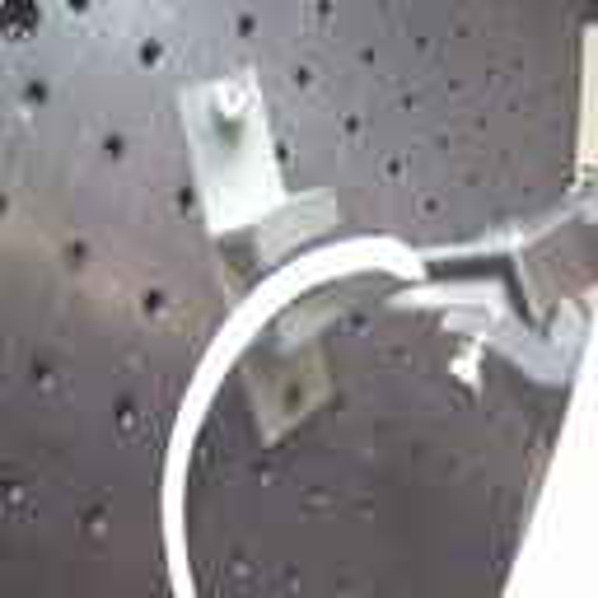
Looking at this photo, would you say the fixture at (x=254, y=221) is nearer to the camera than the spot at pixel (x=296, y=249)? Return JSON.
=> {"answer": true}
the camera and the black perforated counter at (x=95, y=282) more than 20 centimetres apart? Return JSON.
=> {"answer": false}
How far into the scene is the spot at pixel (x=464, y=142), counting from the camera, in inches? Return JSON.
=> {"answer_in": 8.3}
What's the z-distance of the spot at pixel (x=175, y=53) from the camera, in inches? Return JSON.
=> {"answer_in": 5.1}
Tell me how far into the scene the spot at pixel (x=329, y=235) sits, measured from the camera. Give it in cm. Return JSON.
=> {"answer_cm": 16.4}
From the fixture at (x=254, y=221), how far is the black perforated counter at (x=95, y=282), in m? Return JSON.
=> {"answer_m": 0.043}
